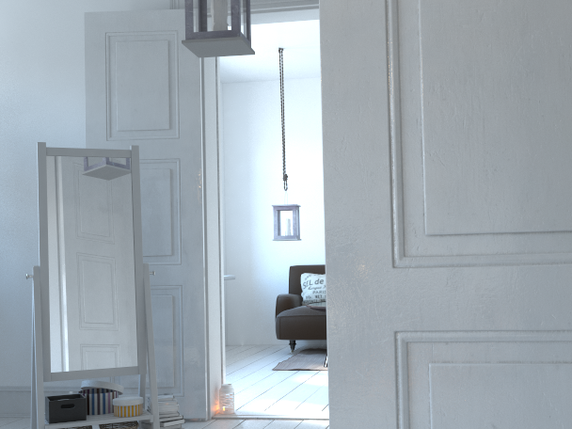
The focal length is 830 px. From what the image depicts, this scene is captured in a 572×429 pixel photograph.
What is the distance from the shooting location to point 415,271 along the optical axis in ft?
4.81

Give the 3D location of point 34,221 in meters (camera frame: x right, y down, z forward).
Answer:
(-1.51, 0.04, 5.09)

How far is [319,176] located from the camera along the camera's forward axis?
345 inches

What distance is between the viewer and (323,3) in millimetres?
1527

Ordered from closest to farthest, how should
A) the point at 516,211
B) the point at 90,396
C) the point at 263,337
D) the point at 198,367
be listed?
1. the point at 516,211
2. the point at 90,396
3. the point at 198,367
4. the point at 263,337

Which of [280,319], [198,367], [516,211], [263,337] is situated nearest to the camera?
[516,211]

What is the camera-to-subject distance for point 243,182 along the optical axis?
895 cm

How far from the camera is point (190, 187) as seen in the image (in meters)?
4.76

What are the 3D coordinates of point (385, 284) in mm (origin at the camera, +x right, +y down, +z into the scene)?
(177, 125, 1477)

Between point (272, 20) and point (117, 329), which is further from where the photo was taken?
point (272, 20)

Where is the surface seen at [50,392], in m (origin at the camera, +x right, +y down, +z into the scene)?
(-1.39, 1.06, 5.00)

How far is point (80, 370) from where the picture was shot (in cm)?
399

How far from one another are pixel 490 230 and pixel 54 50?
13.8ft

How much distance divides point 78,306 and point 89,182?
610mm

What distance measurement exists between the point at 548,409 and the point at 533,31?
653mm

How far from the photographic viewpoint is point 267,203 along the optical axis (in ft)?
29.1

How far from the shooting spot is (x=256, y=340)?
8.84m

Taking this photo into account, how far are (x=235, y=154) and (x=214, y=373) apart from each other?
14.5 feet

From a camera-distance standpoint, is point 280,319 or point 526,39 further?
point 280,319

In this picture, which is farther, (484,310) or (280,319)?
(280,319)

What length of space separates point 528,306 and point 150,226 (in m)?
3.56

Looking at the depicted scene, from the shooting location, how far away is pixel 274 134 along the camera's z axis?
8.90 metres

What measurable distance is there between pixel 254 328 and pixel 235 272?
632 millimetres
